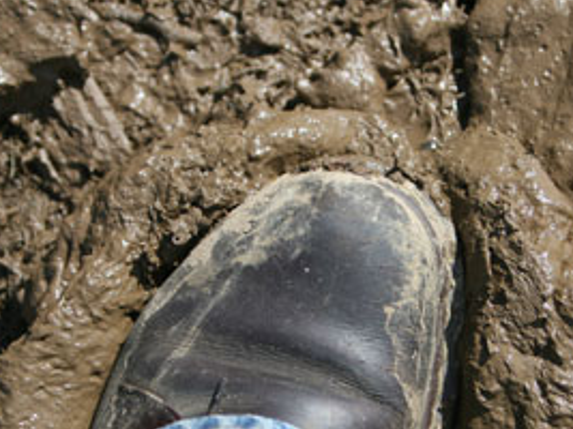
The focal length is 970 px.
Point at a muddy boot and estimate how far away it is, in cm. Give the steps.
Pixel: (303, 331)
Edges: (106, 387), (449, 297)
Apparent size = √((449 − 106)² + (387 − 297)²) = 355 px
Physical size ≈ 11.3 cm
Distance = focal length × physical size ÷ apparent size = 970 × 11.3 ÷ 355 = 30.9 cm
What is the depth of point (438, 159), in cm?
32.8
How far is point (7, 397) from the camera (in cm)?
31.4
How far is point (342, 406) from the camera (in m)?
0.295
